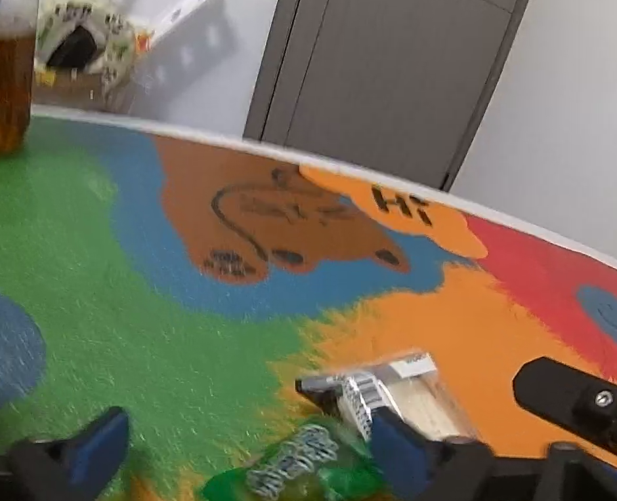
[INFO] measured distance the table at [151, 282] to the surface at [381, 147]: 1.73 m
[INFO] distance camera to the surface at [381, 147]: 1.87 m
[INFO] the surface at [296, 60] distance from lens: 1.66 m
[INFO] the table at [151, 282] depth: 0.23 m
